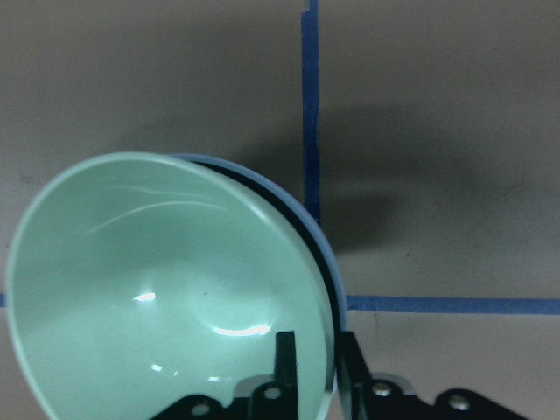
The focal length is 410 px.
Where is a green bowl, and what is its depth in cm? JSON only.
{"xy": [158, 276], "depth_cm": 21.1}
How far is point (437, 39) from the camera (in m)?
0.225
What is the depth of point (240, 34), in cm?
23.6
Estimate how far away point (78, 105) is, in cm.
25.3
